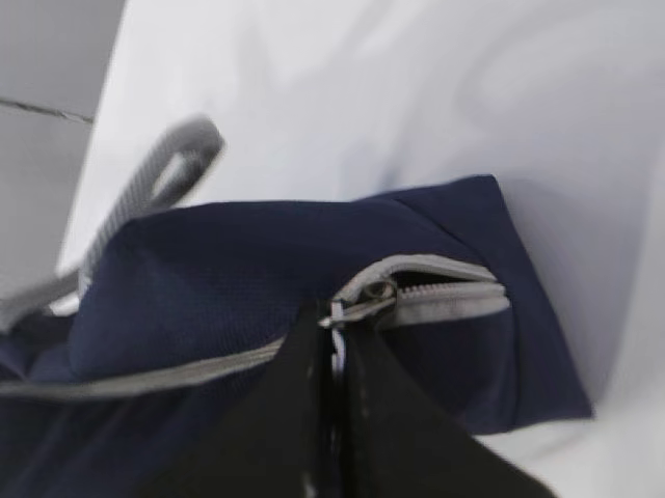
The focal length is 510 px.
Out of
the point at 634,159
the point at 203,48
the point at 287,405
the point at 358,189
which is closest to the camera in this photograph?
the point at 287,405

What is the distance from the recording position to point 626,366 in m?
0.231

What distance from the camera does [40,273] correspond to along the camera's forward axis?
1.152 meters

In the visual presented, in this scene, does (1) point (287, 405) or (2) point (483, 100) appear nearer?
(1) point (287, 405)

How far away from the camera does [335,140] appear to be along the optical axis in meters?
0.371

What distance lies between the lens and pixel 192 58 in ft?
1.702

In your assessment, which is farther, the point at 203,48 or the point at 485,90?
the point at 203,48

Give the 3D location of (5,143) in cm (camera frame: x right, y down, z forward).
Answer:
(-66.5, -17.4, 103.9)

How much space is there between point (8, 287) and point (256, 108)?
3.136ft

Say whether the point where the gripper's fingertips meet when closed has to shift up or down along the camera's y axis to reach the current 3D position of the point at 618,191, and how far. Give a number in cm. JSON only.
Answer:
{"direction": "up", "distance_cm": 4.3}

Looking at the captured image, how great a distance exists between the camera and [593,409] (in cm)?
23.8

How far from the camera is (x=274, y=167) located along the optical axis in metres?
0.414

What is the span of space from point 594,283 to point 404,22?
0.669ft

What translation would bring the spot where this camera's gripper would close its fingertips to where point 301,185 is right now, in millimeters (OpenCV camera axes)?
(-24, -60, 269)

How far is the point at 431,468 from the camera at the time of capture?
60 mm

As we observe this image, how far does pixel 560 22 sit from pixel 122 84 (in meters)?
0.515

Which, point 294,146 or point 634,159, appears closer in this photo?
point 634,159

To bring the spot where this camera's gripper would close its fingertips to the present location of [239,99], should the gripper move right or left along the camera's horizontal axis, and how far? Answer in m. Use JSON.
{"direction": "left", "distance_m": 0.084}

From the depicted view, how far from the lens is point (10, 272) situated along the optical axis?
110.7 cm

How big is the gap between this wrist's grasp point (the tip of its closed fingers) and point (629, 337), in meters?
0.175

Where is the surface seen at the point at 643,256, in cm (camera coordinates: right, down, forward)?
(13.9, 1.2, 23.1)

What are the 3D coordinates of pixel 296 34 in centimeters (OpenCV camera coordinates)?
(-3.1, -15.8, 41.3)

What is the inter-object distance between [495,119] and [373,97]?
94mm

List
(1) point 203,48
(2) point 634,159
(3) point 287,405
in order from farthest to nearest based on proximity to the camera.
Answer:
1. (1) point 203,48
2. (2) point 634,159
3. (3) point 287,405

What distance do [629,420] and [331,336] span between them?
7.57 inches

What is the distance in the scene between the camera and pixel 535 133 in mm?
271

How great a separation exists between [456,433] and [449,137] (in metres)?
0.256
